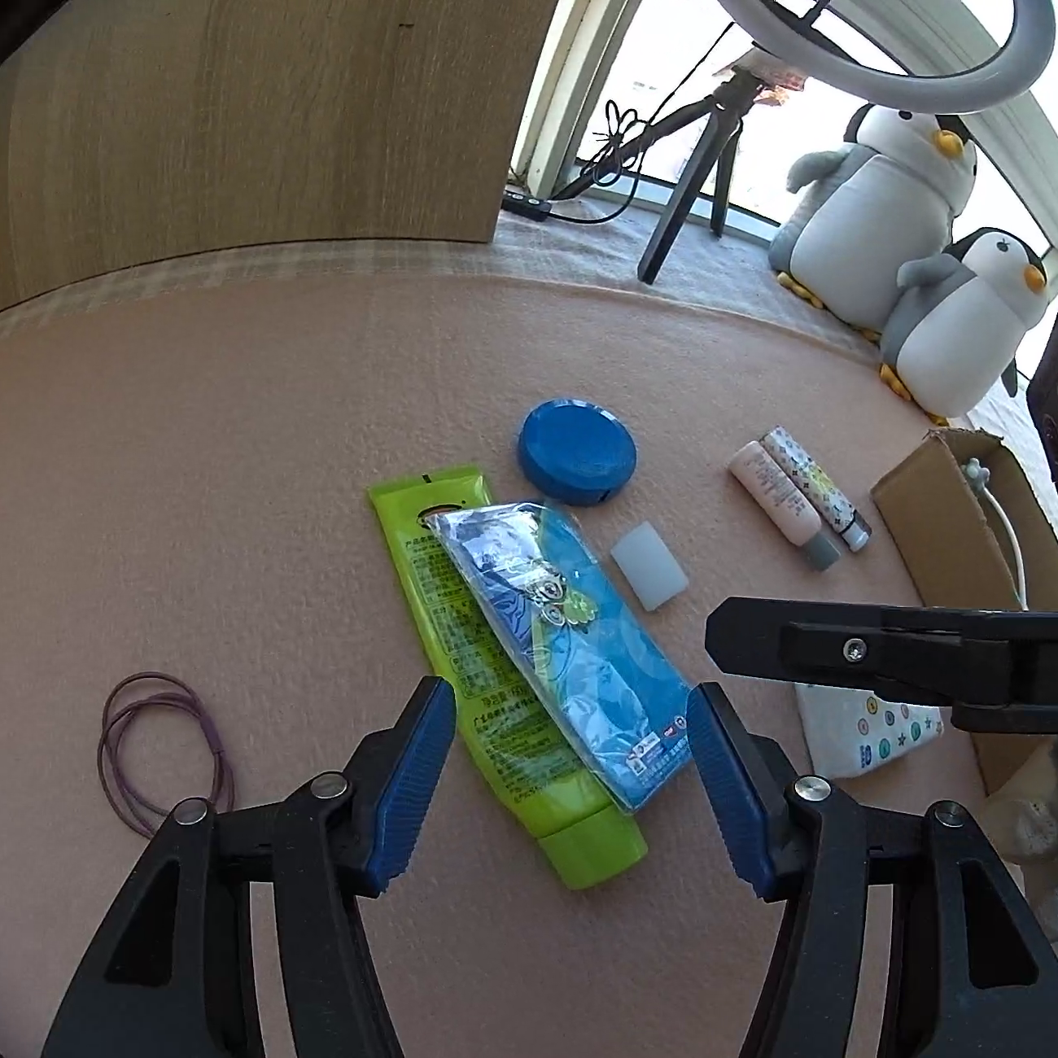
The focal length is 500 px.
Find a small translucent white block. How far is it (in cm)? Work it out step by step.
Pixel: (648, 564)
Endpoints: (626, 533), (670, 599)
Size in the image = √((670 − 626)² + (599 − 533)²) = 79 px
True size ≈ 3.0 cm
Distance = focal length × true size ÷ size in the image = 500 × 3.0 ÷ 79 = 19.0 cm
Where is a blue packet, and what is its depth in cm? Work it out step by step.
Pixel: (569, 636)
Endpoints: (485, 510), (673, 775)
Size in the image = √((673 − 485)² + (775 − 510)²) = 325 px
True size ≈ 10.7 cm
Distance = focal length × true size ÷ size in the image = 500 × 10.7 ÷ 325 = 16.5 cm
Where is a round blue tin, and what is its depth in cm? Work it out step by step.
Pixel: (579, 452)
Endpoints: (521, 425), (629, 480)
Size in the image = √((629 − 521)² + (480 − 425)²) = 121 px
True size ≈ 5.0 cm
Distance = focal length × true size ÷ size in the image = 500 × 5.0 ÷ 121 = 20.7 cm
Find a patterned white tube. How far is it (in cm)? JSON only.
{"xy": [817, 489], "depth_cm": 24.8}
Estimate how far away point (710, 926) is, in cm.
13.8
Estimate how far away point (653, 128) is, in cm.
28.2
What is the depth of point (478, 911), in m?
0.123
